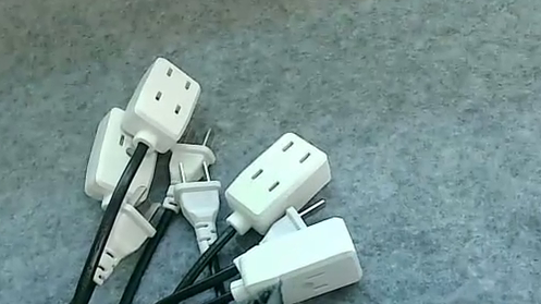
Input: Quick check: is the white adapter block at (x=311, y=262) too wide for fingers that open to 10 mm?
1: Yes
2: No
Output: 1
Input: Horizontal direction for moving the white adapter block at (x=311, y=262) to the blocky white plug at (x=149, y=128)? (left/right)
1: left
2: right
Output: 1
Input: To put the blocky white plug at the white adapter block at (x=311, y=262), which way in the frame must it move? Choose up or down.
1: up
2: down
Output: 2
